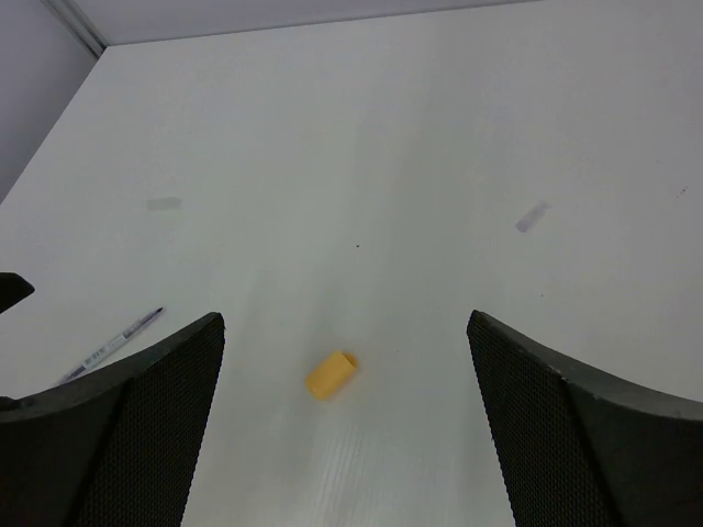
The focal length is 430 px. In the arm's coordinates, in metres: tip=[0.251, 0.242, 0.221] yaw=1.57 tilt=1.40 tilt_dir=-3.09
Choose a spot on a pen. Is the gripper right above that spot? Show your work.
Pen: at (143, 323)
Spot straight below the gripper: (419, 426)
Error right in the image: about -0.269 m
Error up in the image: about 0.111 m
Image right, in the arm's axes = (cos(yaw), sin(yaw)) = (cos(1.57), sin(1.57)) = (0.001, 1.000)
Image up, in the arm's axes = (-sin(yaw), cos(yaw)) = (-1.000, 0.001)
Move = error right * image right + error up * image up = -0.269 * (0.001, 1.000) + 0.111 * (-1.000, 0.001) = (-0.111, -0.269) m
New position = tip + move = (0.251, 0.242) + (-0.111, -0.269) = (0.140, -0.027) m
Length of the move = sqrt((-0.111)^2 + (-0.269)^2) = 0.291 m
Lined up (within 0.02 m)? 0.291 >= 0.02, so no
